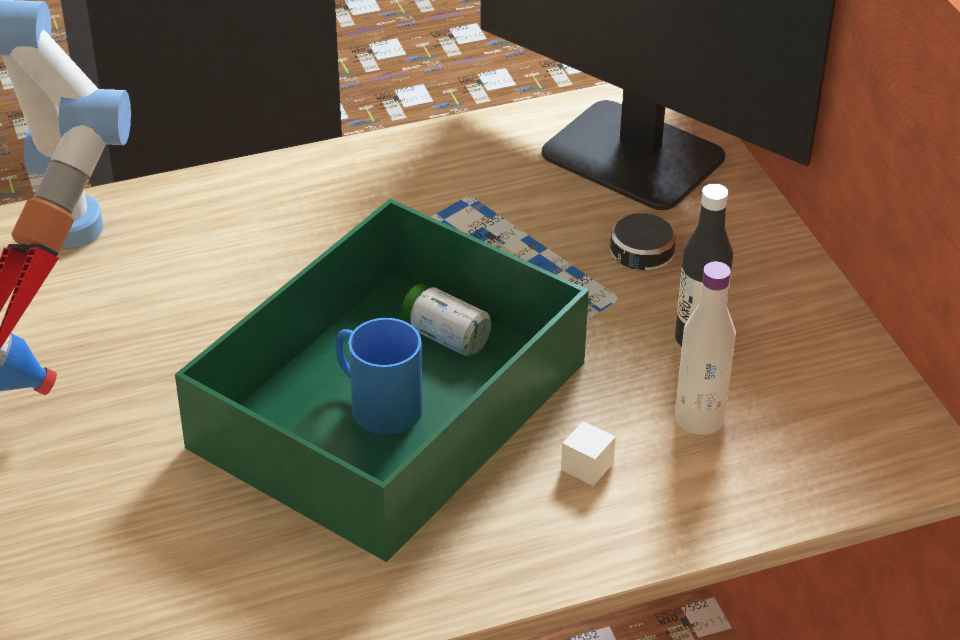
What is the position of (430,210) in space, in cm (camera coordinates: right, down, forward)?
(-6.7, -14.9, 256.9)

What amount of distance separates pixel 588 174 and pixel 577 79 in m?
1.782

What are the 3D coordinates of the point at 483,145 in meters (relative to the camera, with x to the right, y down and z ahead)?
(0.005, -0.247, 2.679)

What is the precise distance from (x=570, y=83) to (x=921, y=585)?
6.957ft

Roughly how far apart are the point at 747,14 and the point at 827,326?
1.337 feet

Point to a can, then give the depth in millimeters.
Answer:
(643,242), 2466 millimeters

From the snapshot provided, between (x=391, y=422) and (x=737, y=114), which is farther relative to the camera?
(x=737, y=114)

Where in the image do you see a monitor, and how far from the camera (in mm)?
[681,64], 2509 mm

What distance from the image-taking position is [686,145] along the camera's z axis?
2.666m

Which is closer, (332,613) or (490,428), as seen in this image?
(332,613)

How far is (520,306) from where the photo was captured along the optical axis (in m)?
2.348

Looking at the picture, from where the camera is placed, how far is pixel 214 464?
7.248ft

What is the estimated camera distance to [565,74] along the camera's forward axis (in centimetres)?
437.6

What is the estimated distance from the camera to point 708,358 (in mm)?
2171

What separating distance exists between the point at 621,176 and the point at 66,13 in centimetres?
140.7

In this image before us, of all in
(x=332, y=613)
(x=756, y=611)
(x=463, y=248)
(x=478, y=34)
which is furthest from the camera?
(x=478, y=34)

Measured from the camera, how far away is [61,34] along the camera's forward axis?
4.484 m

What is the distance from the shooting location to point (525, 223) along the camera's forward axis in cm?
254.9

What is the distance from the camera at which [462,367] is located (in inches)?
91.84
